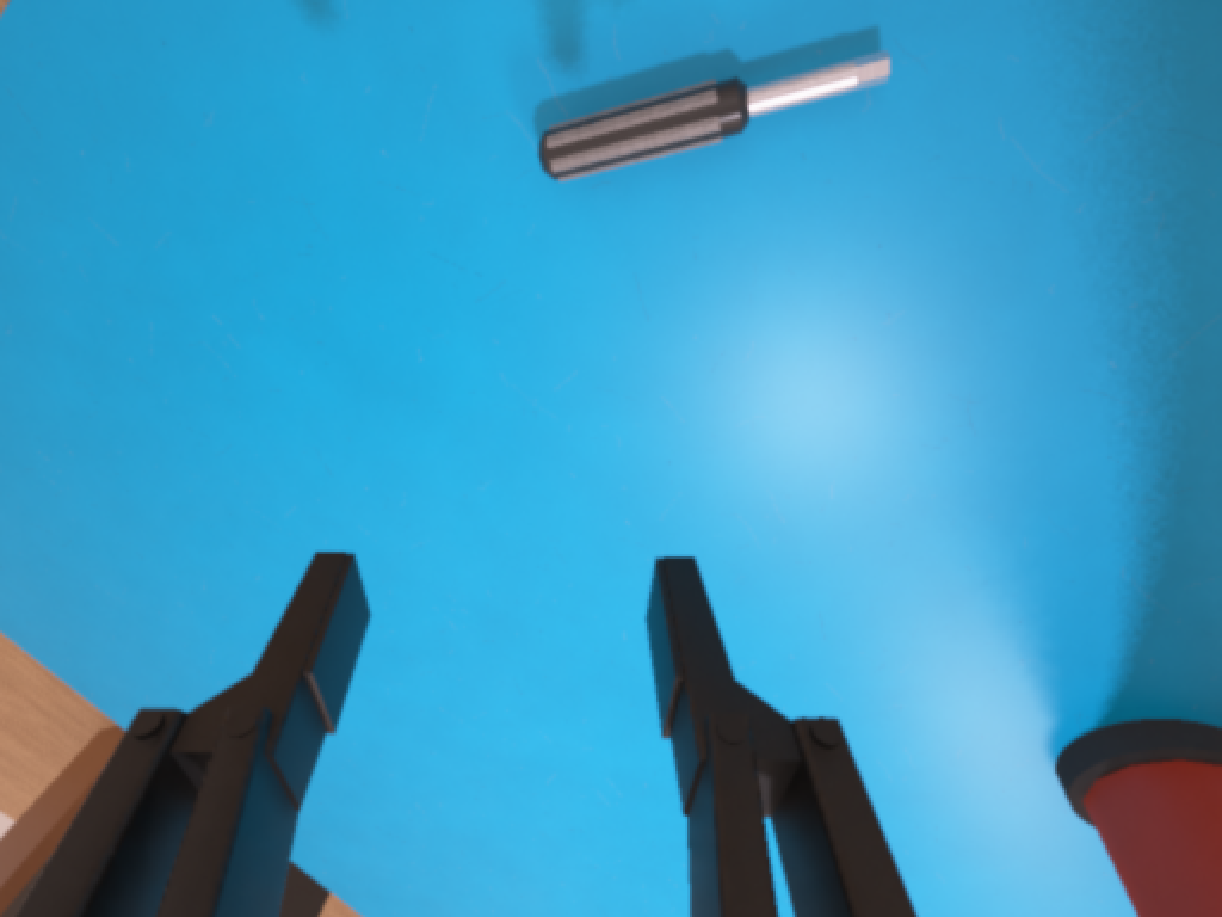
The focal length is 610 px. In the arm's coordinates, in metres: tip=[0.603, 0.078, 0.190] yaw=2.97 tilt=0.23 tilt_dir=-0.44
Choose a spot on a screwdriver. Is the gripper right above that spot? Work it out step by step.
Screwdriver: pixel (690, 118)
Going straight down, the gripper lands at: (617, 315)
Error right in the image ≈ 0.023 m
Error up in the image ≈ 0.081 m
Image right, in the arm's axes = (cos(yaw), sin(yaw)) = (cos(2.97), sin(2.97)) = (-0.985, 0.171)
Image up, in the arm's axes = (-sin(yaw), cos(yaw)) = (-0.171, -0.985)
Move = error right * image right + error up * image up = 0.023 * (-0.985, 0.171) + 0.081 * (-0.171, -0.985) = (-0.037, -0.076) m
Goal = tip + move = (0.603, 0.078) + (-0.037, -0.076) = (0.566, 0.002) m
Distance to move = sqrt((-0.037)^2 + (-0.076)^2) = 0.085 m
Lined up (within 0.02 m)? 0.085 >= 0.02, so no
